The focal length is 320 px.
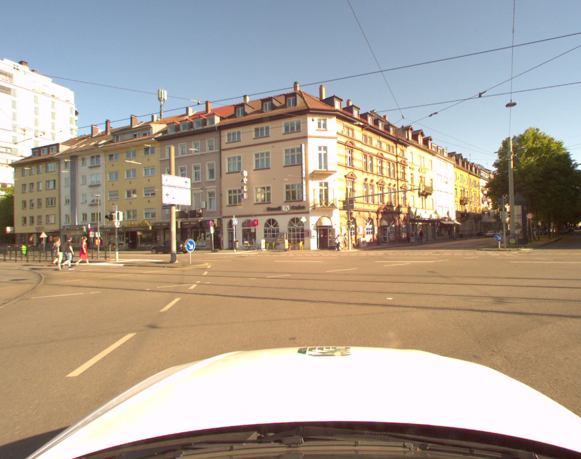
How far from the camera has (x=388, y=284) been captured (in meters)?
8.64

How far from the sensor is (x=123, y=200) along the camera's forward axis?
47.0 metres

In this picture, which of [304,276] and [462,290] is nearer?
[462,290]

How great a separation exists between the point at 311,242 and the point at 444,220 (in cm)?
3472

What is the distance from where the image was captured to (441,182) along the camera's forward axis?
189ft

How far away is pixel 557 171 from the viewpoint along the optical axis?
104 ft

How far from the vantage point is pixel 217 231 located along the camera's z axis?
4043 cm

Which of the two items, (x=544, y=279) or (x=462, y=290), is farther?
(x=544, y=279)

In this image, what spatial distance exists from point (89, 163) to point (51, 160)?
879cm

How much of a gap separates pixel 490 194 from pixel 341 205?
1845 centimetres

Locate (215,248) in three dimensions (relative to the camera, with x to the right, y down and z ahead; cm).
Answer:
(-889, 227, 4038)

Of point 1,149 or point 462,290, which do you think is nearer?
point 462,290

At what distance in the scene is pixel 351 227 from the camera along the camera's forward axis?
3242 cm

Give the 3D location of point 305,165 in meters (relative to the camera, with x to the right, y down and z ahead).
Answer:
(1.71, -6.59, 33.79)

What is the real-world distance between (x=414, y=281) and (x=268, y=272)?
5.67 meters

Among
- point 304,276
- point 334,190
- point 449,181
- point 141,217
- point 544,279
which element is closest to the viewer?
point 544,279

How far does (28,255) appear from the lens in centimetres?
2414

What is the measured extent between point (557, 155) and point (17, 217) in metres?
79.7

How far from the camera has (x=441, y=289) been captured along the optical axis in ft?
25.0

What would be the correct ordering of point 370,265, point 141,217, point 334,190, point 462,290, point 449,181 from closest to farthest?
point 462,290, point 370,265, point 334,190, point 141,217, point 449,181

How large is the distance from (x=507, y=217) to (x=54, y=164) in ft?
205

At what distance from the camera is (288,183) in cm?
3492

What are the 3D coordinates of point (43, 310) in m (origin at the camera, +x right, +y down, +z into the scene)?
(-5.18, 1.68, 7.44)
